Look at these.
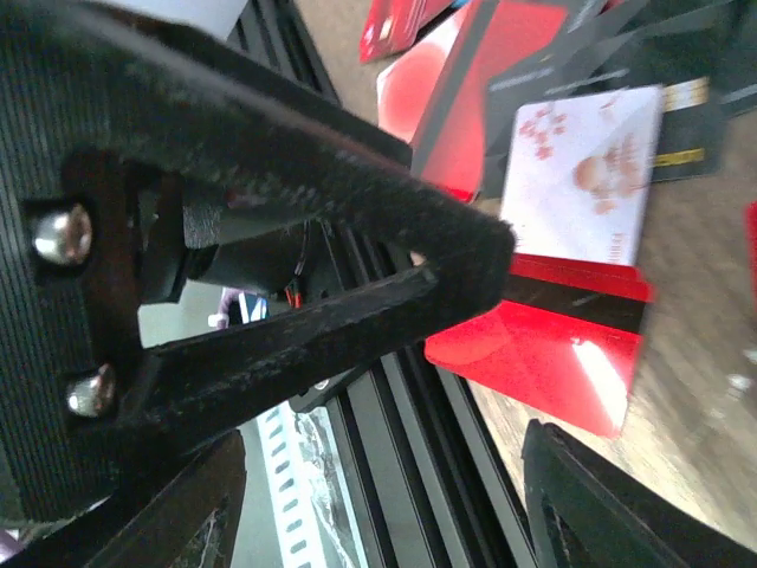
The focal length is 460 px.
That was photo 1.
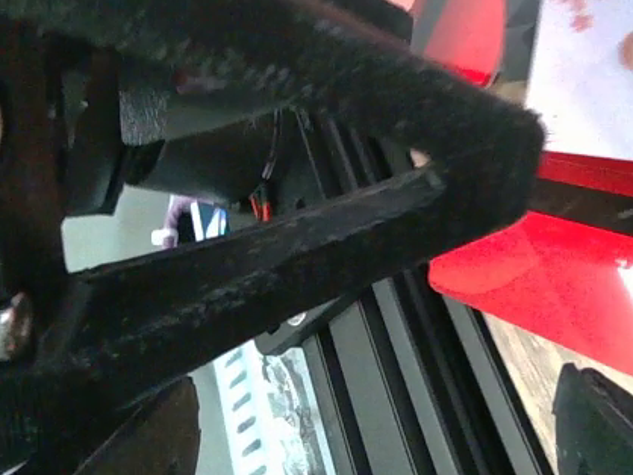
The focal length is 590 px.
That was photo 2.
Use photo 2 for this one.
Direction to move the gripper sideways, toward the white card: right.
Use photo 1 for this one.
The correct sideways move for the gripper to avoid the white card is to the left.
